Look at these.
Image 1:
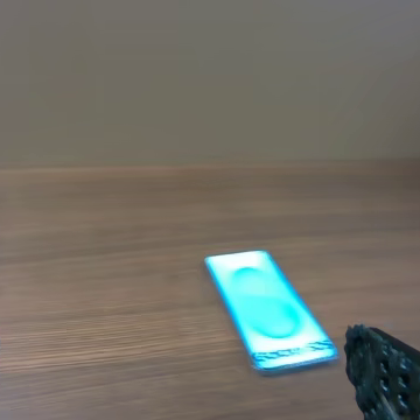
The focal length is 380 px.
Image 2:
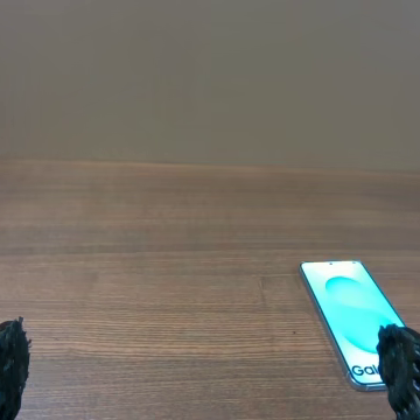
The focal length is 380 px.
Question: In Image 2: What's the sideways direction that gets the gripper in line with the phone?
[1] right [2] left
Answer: [1]

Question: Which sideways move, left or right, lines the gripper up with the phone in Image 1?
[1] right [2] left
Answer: [1]

